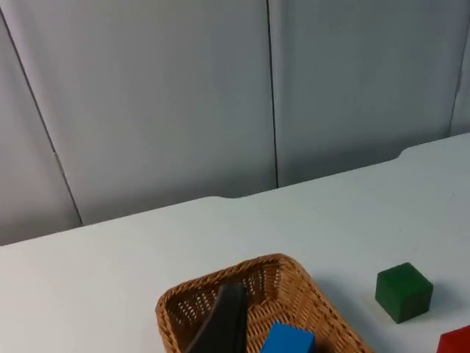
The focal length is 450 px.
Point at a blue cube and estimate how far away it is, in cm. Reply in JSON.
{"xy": [286, 338], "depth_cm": 50.5}
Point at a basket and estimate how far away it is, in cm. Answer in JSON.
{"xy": [284, 296], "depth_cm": 61.7}
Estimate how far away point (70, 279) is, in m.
0.71
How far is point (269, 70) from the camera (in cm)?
81.8
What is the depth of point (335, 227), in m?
0.76
